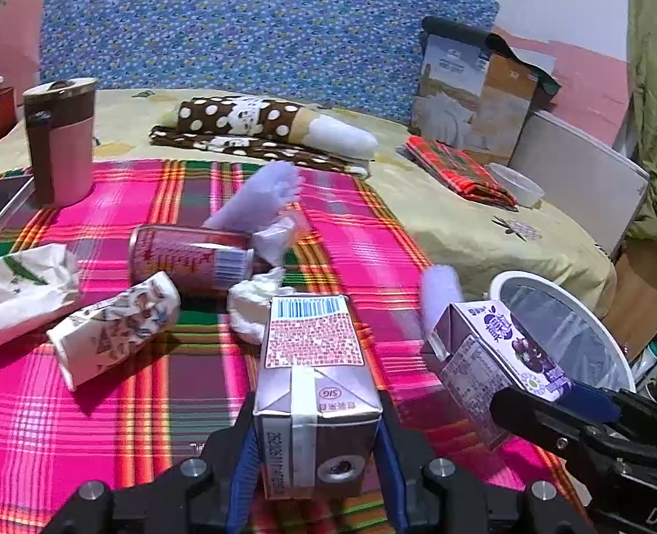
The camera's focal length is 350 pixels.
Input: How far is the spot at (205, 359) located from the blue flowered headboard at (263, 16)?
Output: 138.8 centimetres
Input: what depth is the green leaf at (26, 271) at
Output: 16.7 centimetres
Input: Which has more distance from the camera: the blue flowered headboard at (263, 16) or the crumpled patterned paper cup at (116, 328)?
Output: the blue flowered headboard
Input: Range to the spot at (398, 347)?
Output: 25.8 centimetres
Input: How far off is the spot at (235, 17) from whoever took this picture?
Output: 107.3 centimetres
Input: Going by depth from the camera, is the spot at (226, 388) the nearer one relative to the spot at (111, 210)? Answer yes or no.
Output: yes
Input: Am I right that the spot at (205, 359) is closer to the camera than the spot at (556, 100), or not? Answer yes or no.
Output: yes
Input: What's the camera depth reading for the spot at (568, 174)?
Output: 109.7 centimetres
